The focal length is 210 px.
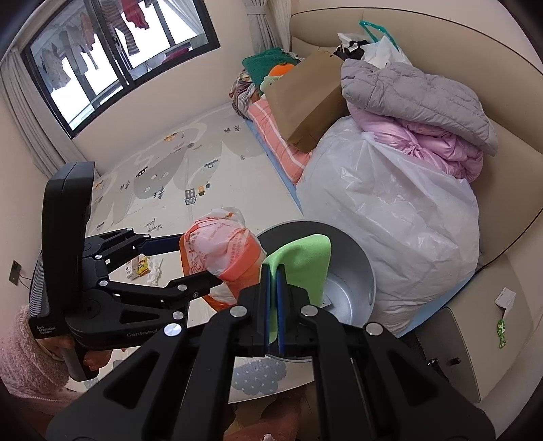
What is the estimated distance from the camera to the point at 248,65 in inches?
42.91

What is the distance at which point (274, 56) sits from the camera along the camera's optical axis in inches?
39.25

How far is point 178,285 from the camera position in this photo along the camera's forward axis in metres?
0.135

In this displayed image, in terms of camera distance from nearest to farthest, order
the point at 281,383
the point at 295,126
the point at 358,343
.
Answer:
the point at 358,343 → the point at 281,383 → the point at 295,126

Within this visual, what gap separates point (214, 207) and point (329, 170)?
0.520 m

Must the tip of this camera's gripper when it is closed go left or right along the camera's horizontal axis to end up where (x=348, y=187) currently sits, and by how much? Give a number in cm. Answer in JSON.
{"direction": "right", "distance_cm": 14.5}

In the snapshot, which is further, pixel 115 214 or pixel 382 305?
pixel 115 214

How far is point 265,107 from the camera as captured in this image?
861mm

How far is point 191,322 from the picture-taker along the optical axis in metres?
0.553

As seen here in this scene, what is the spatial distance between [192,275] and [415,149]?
41.4 centimetres

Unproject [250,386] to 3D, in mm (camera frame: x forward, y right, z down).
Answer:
(413, -54, 443)

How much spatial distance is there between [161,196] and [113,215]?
0.404 metres

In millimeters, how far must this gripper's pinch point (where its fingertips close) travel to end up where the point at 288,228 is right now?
227

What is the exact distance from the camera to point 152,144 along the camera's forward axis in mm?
1413

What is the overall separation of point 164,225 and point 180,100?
3.735ft

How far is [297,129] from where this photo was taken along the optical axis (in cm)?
54.4

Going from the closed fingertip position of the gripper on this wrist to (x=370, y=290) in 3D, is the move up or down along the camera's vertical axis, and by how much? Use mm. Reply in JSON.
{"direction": "down", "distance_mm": 74}

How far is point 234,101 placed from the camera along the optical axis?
1.232 metres

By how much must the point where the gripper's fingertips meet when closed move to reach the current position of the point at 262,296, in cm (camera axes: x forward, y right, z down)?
(-3.6, -0.5, 0.0)

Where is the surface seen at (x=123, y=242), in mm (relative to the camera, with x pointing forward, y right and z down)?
(161, -141, 23)

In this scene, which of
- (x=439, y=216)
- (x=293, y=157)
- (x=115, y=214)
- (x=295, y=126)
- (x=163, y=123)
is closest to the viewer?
(x=439, y=216)

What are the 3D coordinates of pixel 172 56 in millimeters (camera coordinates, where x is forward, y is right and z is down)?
(1164, -798, -1304)

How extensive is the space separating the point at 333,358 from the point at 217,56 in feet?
5.752

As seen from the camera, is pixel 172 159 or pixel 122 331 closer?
pixel 122 331

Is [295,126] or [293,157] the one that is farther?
[293,157]

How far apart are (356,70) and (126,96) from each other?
1683mm

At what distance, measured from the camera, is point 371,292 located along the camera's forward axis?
10.56 inches
